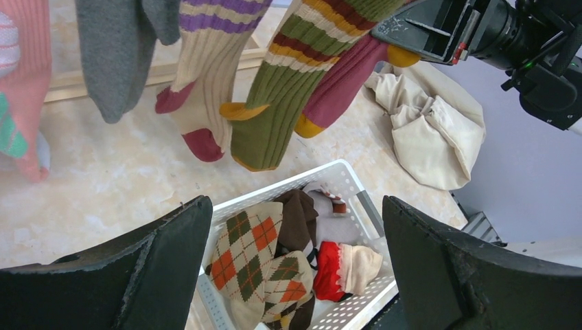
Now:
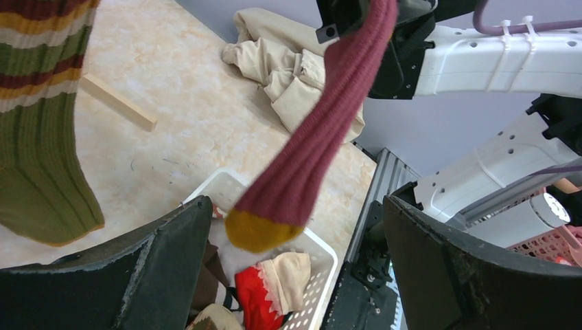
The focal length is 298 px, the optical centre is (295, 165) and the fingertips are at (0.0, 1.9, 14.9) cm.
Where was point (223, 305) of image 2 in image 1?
[306, 257]
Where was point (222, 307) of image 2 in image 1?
[306, 258]
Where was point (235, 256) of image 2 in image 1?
[326, 228]
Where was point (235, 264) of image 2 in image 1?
[324, 234]
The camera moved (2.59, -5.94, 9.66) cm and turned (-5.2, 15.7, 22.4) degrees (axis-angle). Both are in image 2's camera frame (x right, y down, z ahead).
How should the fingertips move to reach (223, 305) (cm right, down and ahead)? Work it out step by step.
In image 1: (306, 257)
Lens distortion: small
With the camera's turn undone = (306, 257) rotated by (5.2, -15.7, -22.4) degrees = (255, 234)
Shift in y = 234 - 305 = -71 px
Pixels from centre = 234 - 165 = 69 px
Depth = (focal length × move down - pixels from centre × move ahead) / shift = (298 × (-5.94) - 69 × 9.66) / (-71) = (-1770.12 - 666.54) / (-71) = -2436.66 / (-71) = 34.3 cm
Right of the camera ≈ -8.5 cm
Down from the camera ≈ 16.4 cm
Offset = (right, down, depth) - fingertips = (-8.5, 16.4, 34.3) - (0.0, 1.9, 14.9) = (-8.5, 14.5, 19.4) cm
Would closing now pinch that exact spot? no
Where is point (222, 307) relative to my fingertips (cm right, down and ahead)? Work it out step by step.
In image 1: (306, 258)
Lens distortion: small
With the camera's turn undone = (306, 258) rotated by (5.2, -15.7, -22.4) degrees = (255, 235)
Shift in y = 235 - 307 = -72 px
Pixels from centre = 235 - 165 = 70 px
Depth = (focal length × move down - pixels from centre × move ahead) / shift = (298 × (-5.94) - 70 × 9.66) / (-72) = (-1770.12 - 676.2) / (-72) = -2446.32 / (-72) = 34.0 cm
Right of the camera ≈ -8.5 cm
Down from the camera ≈ 16.4 cm
Offset = (right, down, depth) - fingertips = (-8.5, 16.4, 34.0) - (0.0, 1.9, 14.9) = (-8.5, 14.5, 19.1) cm
Would closing now pinch that exact spot? no
